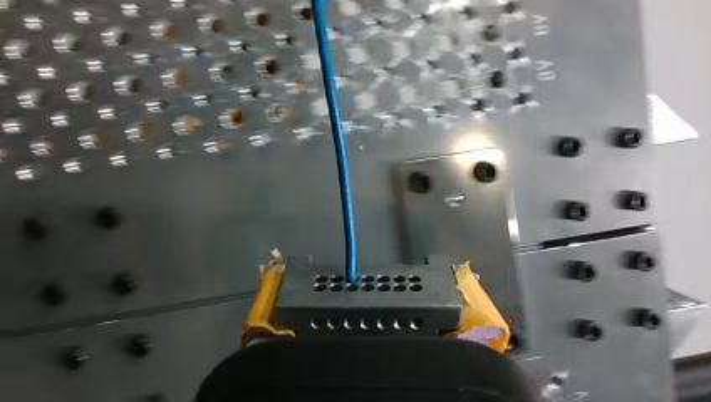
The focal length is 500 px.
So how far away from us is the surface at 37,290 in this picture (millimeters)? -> about 225 mm
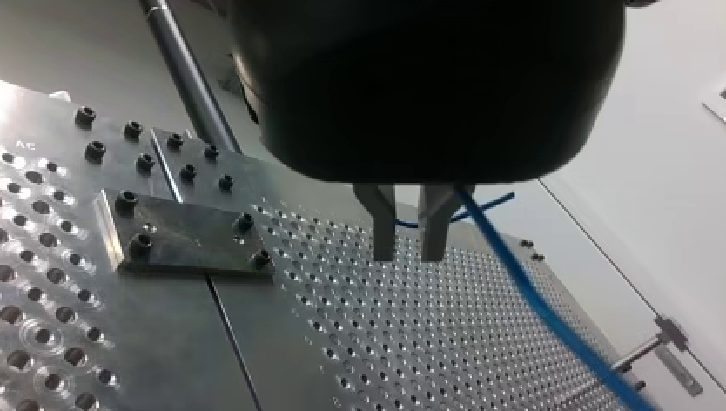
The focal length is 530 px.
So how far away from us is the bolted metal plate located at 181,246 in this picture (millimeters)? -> about 291 mm
